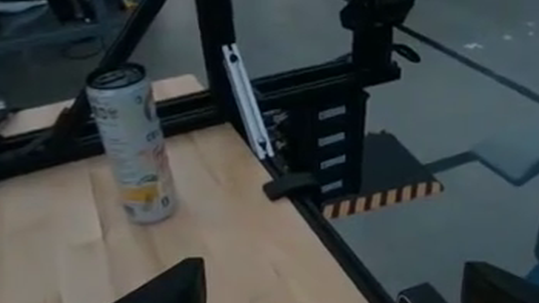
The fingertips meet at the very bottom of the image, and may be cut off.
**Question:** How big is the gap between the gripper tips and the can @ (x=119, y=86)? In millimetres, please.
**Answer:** 389

